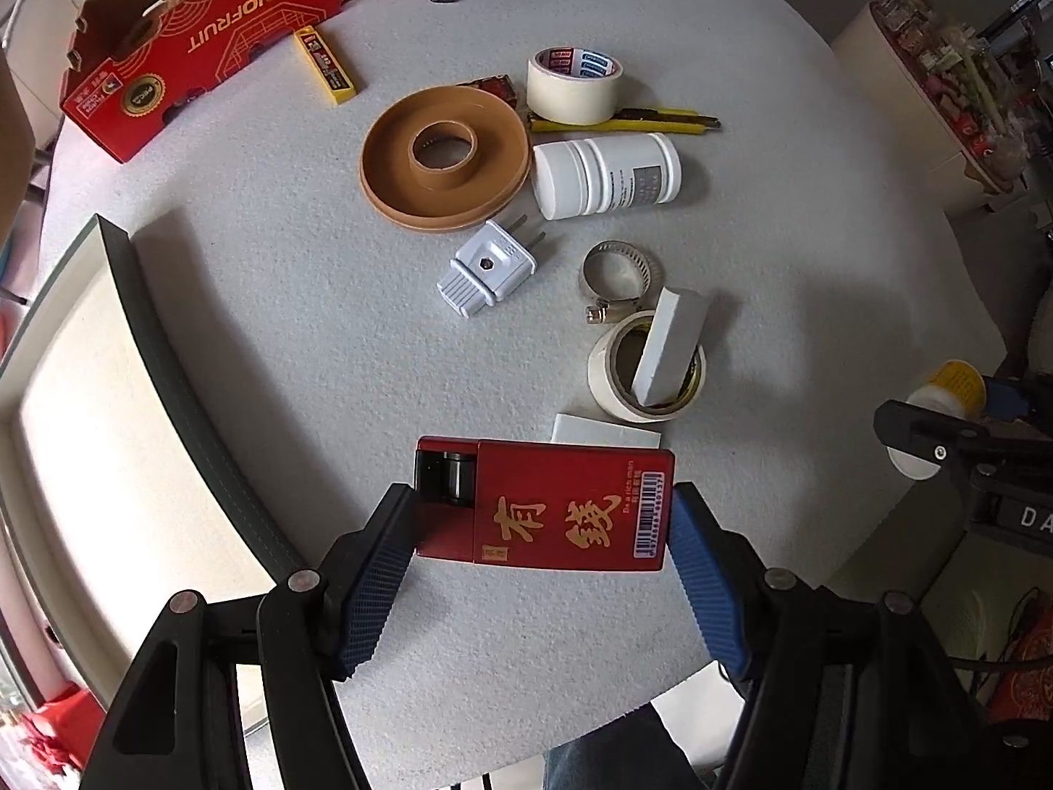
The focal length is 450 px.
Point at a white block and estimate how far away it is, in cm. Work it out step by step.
Position in the image: (678, 319)
Opposite edges: (651, 406), (687, 290)
Apparent span = √((687 − 651)² + (406 − 290)²) = 121 px
Real span ≈ 5.0 cm
Distance from the camera = focal length × real span / apparent span = 450 × 5.0 / 121 = 18.6 cm
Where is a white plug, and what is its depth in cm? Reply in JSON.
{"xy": [493, 261], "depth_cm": 19.7}
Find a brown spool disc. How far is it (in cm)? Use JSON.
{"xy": [457, 196], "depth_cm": 19.9}
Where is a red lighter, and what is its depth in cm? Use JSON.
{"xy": [553, 506], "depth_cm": 10.6}
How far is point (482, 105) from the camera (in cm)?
20.2
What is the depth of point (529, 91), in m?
0.212
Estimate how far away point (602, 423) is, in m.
0.200
